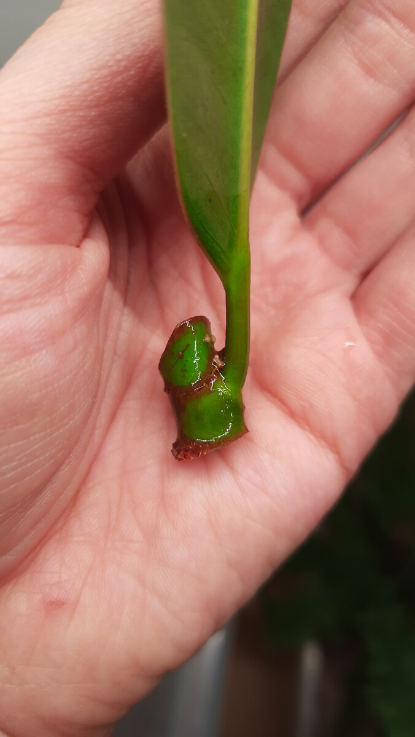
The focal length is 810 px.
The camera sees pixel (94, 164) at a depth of 16 centimeters.
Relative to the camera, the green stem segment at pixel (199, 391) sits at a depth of 16 centimeters.
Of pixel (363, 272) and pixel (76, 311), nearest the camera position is pixel (76, 311).
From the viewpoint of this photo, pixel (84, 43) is 15 centimeters away.
